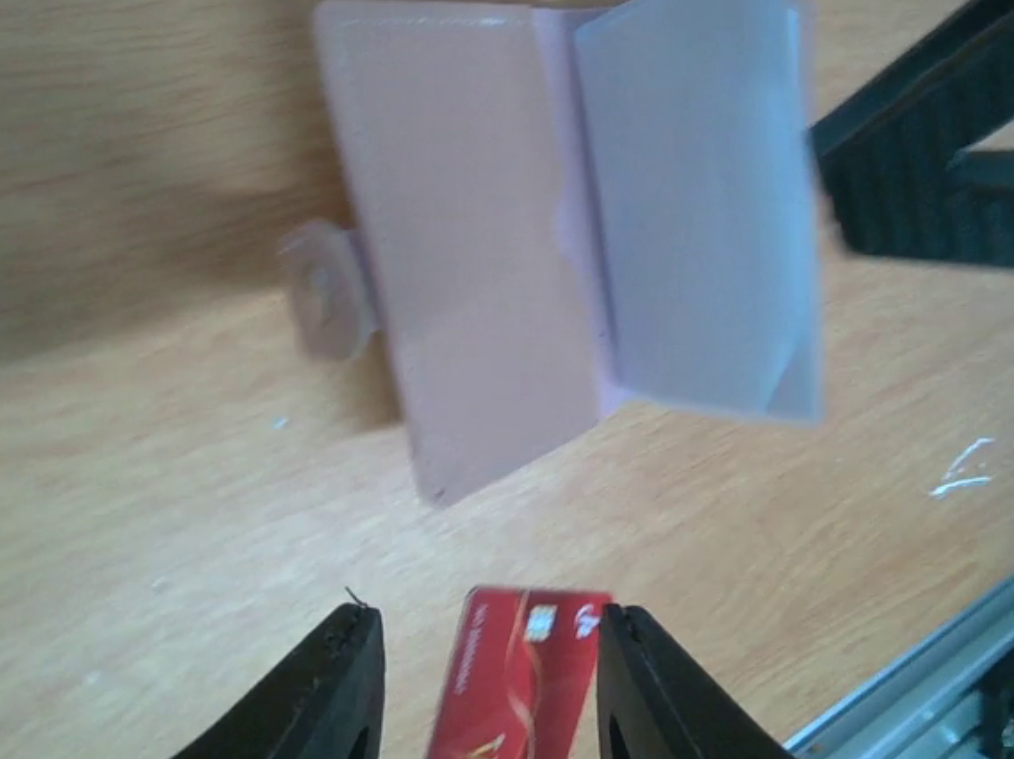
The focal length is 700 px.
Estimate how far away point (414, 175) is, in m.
0.147
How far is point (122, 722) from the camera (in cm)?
15.8
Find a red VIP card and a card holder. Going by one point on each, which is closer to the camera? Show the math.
Red VIP card: pixel (521, 669), depth ≈ 21.1 cm
Card holder: pixel (581, 186), depth ≈ 18.1 cm
Comparison: 18.1 < 21.1
Closer: card holder
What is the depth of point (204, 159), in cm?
14.3
